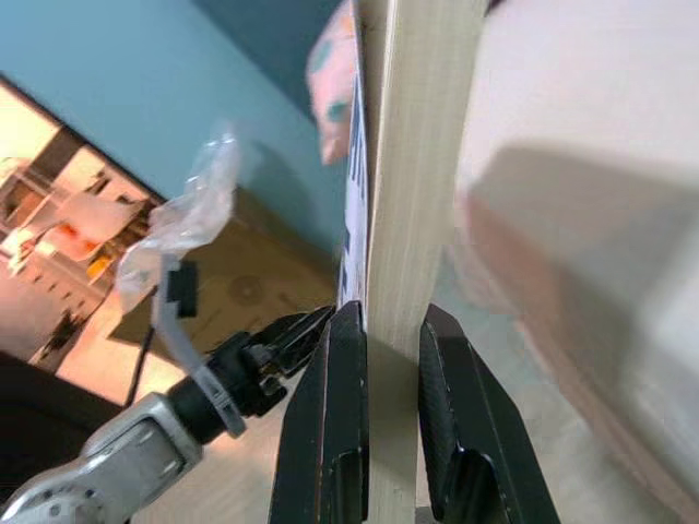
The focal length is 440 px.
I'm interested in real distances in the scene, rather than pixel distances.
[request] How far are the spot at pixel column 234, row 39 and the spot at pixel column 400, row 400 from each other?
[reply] approx 93.3 centimeters
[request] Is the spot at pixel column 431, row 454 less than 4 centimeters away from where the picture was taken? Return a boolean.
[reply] false
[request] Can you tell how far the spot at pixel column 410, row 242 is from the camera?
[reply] 8.2 centimeters or so.
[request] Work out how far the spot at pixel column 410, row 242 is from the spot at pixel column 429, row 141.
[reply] They're about 1.8 centimeters apart.
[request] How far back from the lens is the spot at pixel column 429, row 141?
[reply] The camera is 7.6 centimeters from the spot at pixel column 429, row 141.
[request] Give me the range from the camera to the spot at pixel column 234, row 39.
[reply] It's roughly 86.9 centimeters from the lens.
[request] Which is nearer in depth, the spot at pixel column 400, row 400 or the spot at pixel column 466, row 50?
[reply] The spot at pixel column 466, row 50, by the look of it.
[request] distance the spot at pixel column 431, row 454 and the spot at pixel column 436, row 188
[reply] roughly 4.6 centimeters
